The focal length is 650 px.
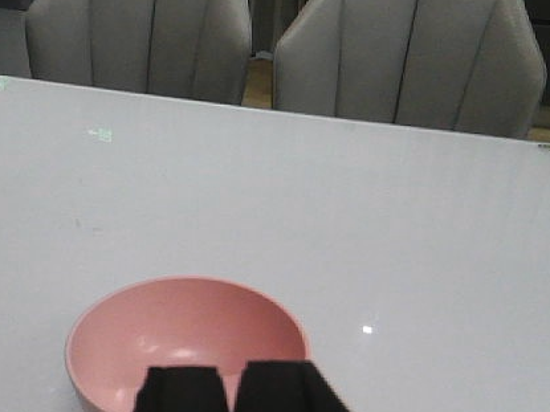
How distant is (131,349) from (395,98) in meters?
1.038

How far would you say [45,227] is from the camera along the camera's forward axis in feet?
1.870

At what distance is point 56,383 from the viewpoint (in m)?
0.397

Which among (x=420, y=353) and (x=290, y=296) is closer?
(x=420, y=353)

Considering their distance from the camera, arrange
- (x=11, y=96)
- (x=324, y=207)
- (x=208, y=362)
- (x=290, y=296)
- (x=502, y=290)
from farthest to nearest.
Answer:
(x=11, y=96)
(x=324, y=207)
(x=502, y=290)
(x=290, y=296)
(x=208, y=362)

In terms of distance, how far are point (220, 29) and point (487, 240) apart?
33.03 inches

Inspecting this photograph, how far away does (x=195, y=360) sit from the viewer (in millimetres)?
402

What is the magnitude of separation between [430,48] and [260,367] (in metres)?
1.259

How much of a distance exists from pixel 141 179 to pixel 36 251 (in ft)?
0.560

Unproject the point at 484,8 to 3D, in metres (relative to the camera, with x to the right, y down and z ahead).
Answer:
(0.375, -0.355, 1.245)

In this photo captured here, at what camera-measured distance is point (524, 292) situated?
55.0 centimetres

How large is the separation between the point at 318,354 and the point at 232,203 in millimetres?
235

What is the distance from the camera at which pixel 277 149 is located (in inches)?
30.98

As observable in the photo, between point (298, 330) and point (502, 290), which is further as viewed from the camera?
point (502, 290)

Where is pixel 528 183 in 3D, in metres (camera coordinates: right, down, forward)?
(0.276, -0.024, 0.749)

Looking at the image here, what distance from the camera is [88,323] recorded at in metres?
0.370

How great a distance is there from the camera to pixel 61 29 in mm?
1359

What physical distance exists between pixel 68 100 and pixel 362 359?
1.996 feet

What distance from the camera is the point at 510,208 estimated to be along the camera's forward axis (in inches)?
27.07

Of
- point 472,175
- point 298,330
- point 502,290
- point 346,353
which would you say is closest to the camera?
point 298,330

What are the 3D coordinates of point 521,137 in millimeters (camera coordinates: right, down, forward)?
(426, -118, 1192)

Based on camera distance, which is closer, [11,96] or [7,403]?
[7,403]

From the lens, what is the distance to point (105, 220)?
1.947 ft
